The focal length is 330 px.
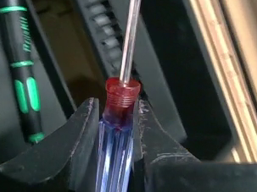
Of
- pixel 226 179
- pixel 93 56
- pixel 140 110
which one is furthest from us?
pixel 93 56

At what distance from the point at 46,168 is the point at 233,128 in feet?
0.826

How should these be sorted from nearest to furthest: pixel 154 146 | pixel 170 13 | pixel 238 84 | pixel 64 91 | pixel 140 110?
pixel 154 146, pixel 140 110, pixel 64 91, pixel 170 13, pixel 238 84

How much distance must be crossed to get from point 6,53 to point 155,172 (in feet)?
0.647

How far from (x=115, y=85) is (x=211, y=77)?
16.4 cm

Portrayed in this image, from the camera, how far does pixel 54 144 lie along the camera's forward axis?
9.4cm

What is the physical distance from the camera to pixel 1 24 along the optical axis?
0.210 meters

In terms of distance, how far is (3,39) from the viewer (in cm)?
21.3

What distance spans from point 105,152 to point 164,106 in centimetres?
17.7

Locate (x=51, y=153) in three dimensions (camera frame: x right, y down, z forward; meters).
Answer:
(-0.020, 0.015, 0.087)

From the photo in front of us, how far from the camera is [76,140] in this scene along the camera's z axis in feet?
0.317

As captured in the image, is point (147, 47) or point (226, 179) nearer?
point (226, 179)

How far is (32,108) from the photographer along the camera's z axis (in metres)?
0.215

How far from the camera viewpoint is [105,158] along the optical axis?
0.450 feet

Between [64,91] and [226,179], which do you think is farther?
[64,91]

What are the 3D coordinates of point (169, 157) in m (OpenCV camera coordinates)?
(0.010, 0.015, 0.084)

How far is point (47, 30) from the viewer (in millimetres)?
222

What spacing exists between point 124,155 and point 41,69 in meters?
0.116

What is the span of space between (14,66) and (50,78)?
2.8 centimetres

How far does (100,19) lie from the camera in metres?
0.206

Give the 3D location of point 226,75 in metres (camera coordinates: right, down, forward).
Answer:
(0.086, -0.018, 0.294)

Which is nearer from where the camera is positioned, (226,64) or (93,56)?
(93,56)

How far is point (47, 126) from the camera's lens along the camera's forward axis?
9.04 inches
